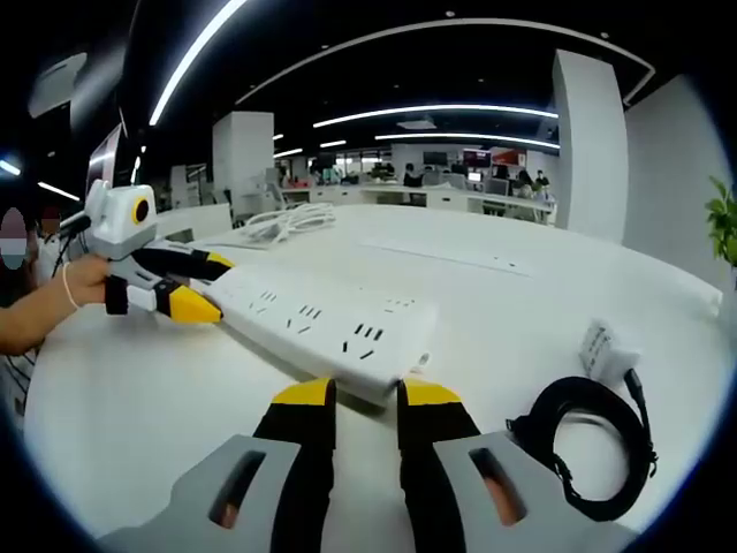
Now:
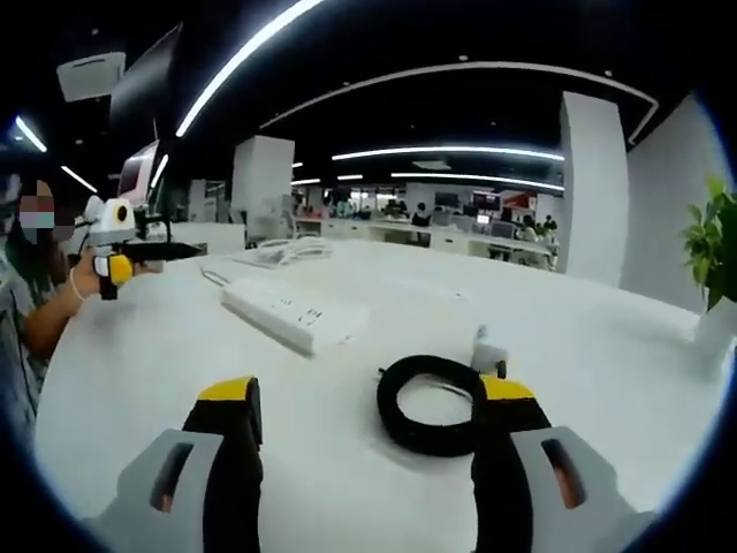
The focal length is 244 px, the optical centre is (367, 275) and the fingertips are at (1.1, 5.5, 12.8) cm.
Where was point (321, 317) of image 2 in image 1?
[383, 338]
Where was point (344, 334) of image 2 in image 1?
[418, 355]
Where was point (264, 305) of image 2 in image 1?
[277, 324]
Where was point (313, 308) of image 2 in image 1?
[363, 321]
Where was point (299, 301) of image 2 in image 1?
[331, 309]
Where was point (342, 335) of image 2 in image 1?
[416, 358]
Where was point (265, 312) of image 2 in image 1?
[283, 338]
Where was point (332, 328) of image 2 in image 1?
[399, 353]
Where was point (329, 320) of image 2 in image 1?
[394, 340]
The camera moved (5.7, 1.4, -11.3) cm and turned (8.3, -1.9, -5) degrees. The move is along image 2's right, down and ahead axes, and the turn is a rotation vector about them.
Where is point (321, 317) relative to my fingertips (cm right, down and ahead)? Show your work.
In image 1: (383, 338)
Lens distortion: small
With the camera's turn undone = (383, 338) rotated by (-8.3, 1.9, 5) degrees = (385, 379)
Shift in x = 385 - 321 = 64 px
Pixels from centre = 385 - 367 = 18 px
Depth = (focal length × move right - pixels from centre × move ahead) / shift = (244 × 5.7 - 18 × (-11.3)) / 64 = (1390.8 - (-203.4)) / 64 = 1594.2 / 64 = 24.9 cm
Right of the camera = (x - centre x) × depth / focal length = (321 - 367) × 24.9 / 244 = -4.7 cm
Down from the camera = (y - centre y) × depth / focal length = (317 - 275) × 24.9 / 244 = 4.3 cm
Offset = (right, down, depth) - fingertips = (-4.7, 4.3, 24.9) - (1.1, 5.5, 12.8) = (-5.8, -1.2, 12.1) cm
Would closing now pinch that exact spot? no
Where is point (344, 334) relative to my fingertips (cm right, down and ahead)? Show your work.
In image 1: (418, 355)
Lens distortion: small
With the camera's turn undone = (418, 355) rotated by (-8.3, 1.9, 5) degrees = (421, 402)
Shift in x = 421 - 344 = 77 px
Pixels from centre = 421 - 367 = 54 px
Depth = (focal length × move right - pixels from centre × move ahead) / shift = (244 × 5.7 - 54 × (-11.3)) / 77 = (1390.8 - (-610.2)) / 77 = 2001 / 77 = 26.0 cm
Right of the camera ≈ -2.4 cm
Down from the camera ≈ 6.5 cm
Offset = (right, down, depth) - fingertips = (-2.4, 6.5, 26.0) - (1.1, 5.5, 12.8) = (-3.5, 1.0, 13.2) cm
Would closing now pinch that exact spot? no
